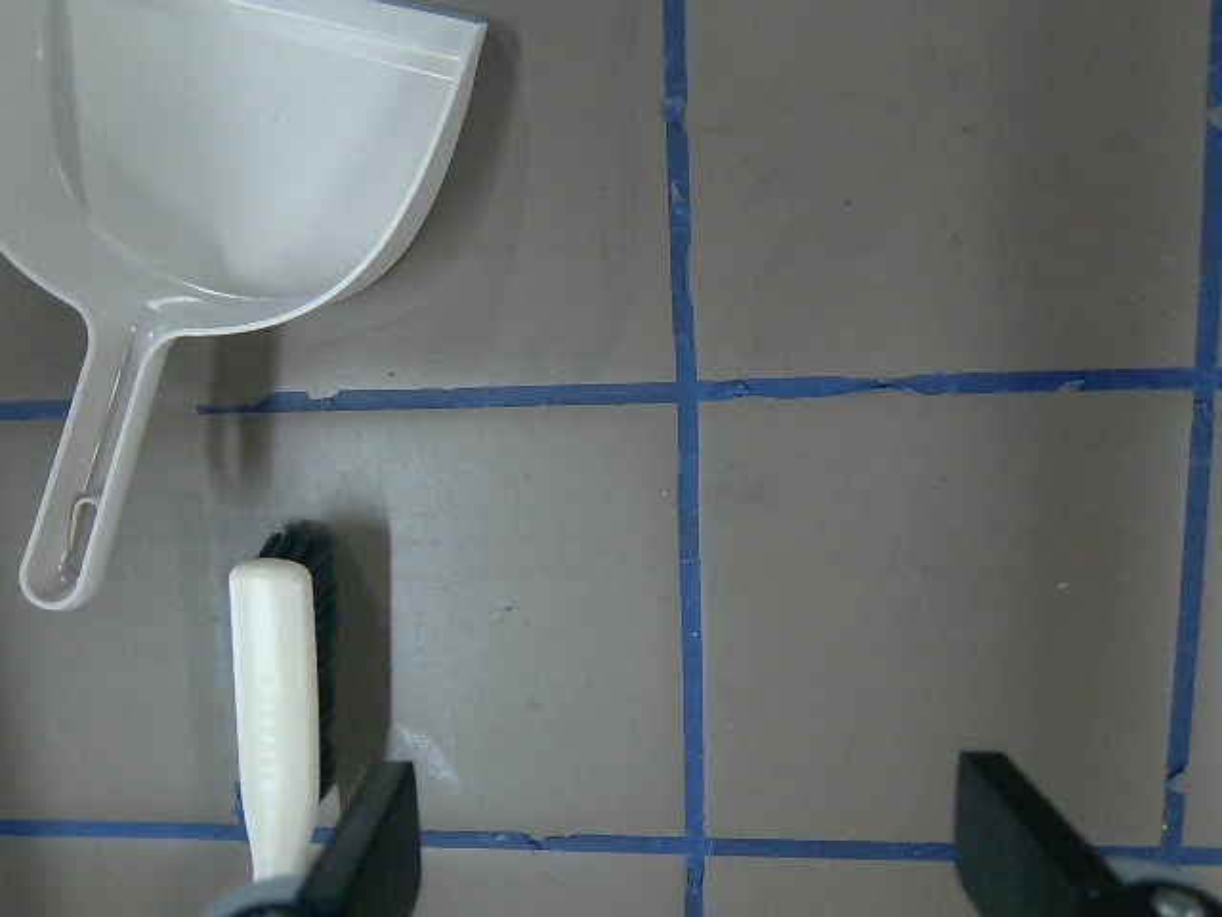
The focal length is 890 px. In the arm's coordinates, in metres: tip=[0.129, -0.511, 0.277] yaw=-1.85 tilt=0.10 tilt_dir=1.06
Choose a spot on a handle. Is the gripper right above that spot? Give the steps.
Handle: pixel (117, 386)
Spot straight below the gripper: (698, 524)
Offset right in the picture ≈ -0.249 m
Offset up in the picture ≈ 0.075 m
Picture right, in the arm's axes = (cos(yaw), sin(yaw)) = (cos(-1.85), sin(-1.85)) = (-0.276, -0.961)
Picture up, in the arm's axes = (-sin(yaw), cos(yaw)) = (0.961, -0.276)
Move = offset right · picture right + offset up · picture up = -0.249 · (-0.276, -0.961) + 0.075 · (0.961, -0.276) = (0.141, 0.219) m
Goal = tip + move = (0.129, -0.511) + (0.141, 0.219) = (0.270, -0.292) m
Length of the move = √(0.141² + 0.219²) = 0.260 m
Lined up (within 0.02 m)? 0.260 ≥ 0.02, so no
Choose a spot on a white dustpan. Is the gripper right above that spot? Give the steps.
White dustpan: pixel (222, 163)
Spot straight below the gripper: (698, 524)
Offset right in the picture ≈ -0.228 m
Offset up in the picture ≈ 0.182 m
Picture right, in the arm's axes = (cos(yaw), sin(yaw)) = (cos(-1.85), sin(-1.85)) = (-0.276, -0.961)
Picture up, in the arm's axes = (-sin(yaw), cos(yaw)) = (0.961, -0.276)
Move = offset right · picture right + offset up · picture up = -0.228 · (-0.276, -0.961) + 0.182 · (0.961, -0.276) = (0.238, 0.169) m
Goal = tip + move = (0.129, -0.511) + (0.238, 0.169) = (0.367, -0.342) m
Length of the move = √(0.238² + 0.169²) = 0.292 m
Lined up (within 0.02 m)? 0.292 ≥ 0.02, so no
